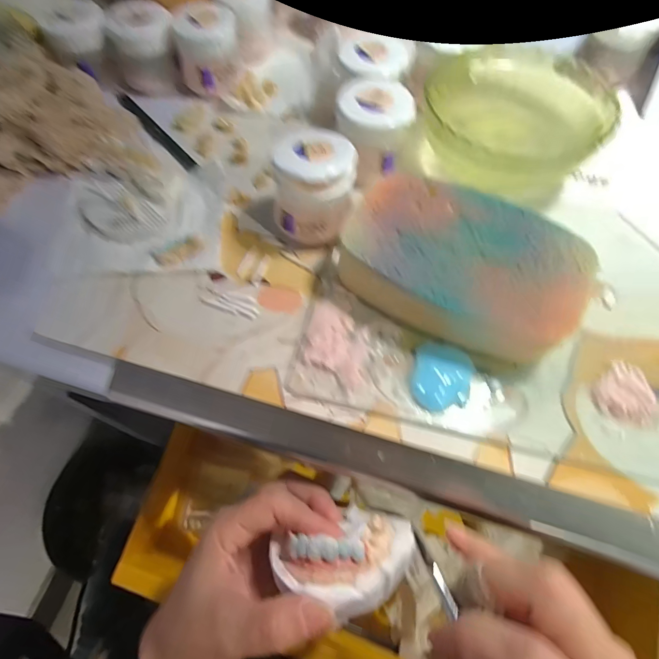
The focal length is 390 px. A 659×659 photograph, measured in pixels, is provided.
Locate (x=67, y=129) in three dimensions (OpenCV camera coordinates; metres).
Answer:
(-0.197, -0.150, 0.291)

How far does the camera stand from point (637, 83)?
35.2cm

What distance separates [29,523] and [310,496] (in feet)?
2.649

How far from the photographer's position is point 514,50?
0.302 metres

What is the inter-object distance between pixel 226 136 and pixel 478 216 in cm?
21.6

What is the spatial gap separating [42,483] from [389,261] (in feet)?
2.831

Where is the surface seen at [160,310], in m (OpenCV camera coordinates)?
(-0.106, -0.012, 0.242)

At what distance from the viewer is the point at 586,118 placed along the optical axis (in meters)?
0.281

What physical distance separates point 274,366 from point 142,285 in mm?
106

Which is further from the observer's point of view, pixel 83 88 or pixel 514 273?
pixel 83 88

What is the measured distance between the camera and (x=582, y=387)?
0.725ft

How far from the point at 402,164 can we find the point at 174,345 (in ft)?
0.690

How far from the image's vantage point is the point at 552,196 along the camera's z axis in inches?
11.31

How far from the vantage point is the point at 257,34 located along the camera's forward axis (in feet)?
1.153

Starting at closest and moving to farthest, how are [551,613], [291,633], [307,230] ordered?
[551,613]
[291,633]
[307,230]

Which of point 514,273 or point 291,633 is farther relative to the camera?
point 514,273

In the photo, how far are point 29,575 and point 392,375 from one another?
36.55 inches

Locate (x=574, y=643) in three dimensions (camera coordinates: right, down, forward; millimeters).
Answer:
(81, 104, 128)

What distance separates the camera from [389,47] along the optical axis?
0.964ft

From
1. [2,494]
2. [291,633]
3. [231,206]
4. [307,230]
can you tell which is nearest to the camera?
[291,633]

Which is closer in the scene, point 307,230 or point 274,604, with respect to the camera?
point 274,604

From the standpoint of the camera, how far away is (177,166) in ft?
0.958

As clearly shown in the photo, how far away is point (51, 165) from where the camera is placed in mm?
292
